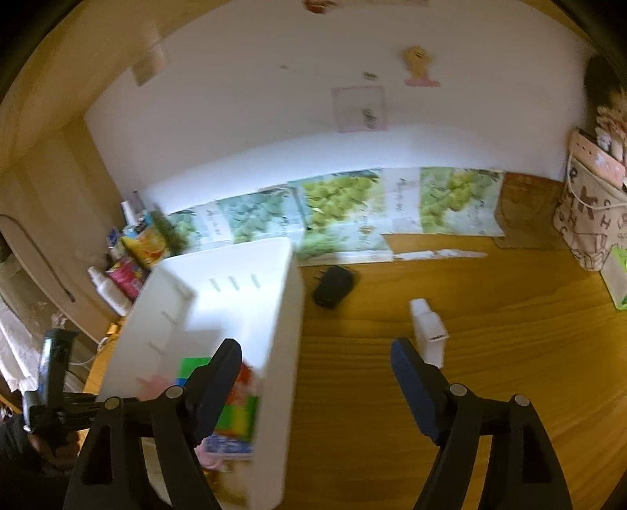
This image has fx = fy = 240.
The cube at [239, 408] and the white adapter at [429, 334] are 192 mm apart.
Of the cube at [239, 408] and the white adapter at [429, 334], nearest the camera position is the cube.
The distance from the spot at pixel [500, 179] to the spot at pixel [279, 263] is 398 mm.
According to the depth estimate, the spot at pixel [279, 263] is 332 mm from the camera.
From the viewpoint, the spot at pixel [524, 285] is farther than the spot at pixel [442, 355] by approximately 44 mm.
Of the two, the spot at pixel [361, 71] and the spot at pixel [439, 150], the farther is the spot at pixel [439, 150].
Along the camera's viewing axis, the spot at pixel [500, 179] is 304 mm out.
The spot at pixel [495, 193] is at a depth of 330 mm.
